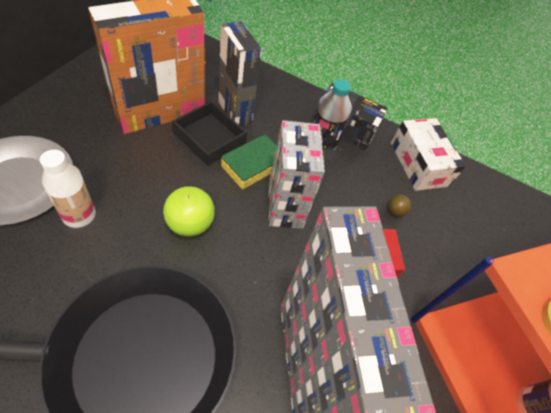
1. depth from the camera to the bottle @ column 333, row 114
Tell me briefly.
73.0 cm.
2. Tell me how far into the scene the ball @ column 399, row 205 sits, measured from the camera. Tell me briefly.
Looks like 72.4 cm.
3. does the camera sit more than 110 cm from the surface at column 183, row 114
Nope
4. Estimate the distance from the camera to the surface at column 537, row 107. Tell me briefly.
Somewhere near 225.6 cm.
